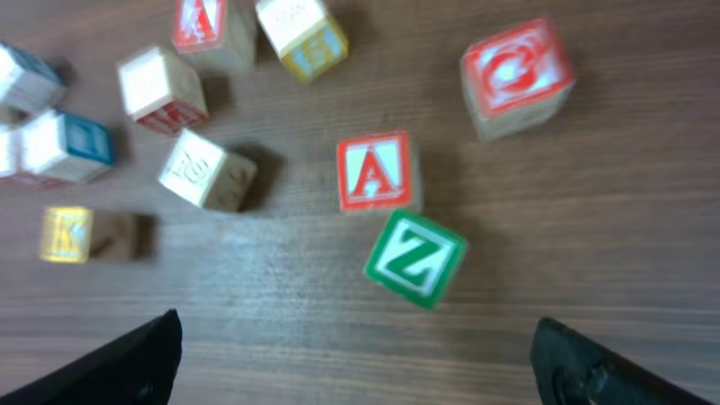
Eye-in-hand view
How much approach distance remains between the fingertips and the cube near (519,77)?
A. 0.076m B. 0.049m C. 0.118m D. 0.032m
A
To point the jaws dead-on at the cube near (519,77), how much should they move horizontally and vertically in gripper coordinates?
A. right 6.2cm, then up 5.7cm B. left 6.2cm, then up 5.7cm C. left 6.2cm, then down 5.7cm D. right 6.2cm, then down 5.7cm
A
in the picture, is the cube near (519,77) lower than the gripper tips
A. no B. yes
A
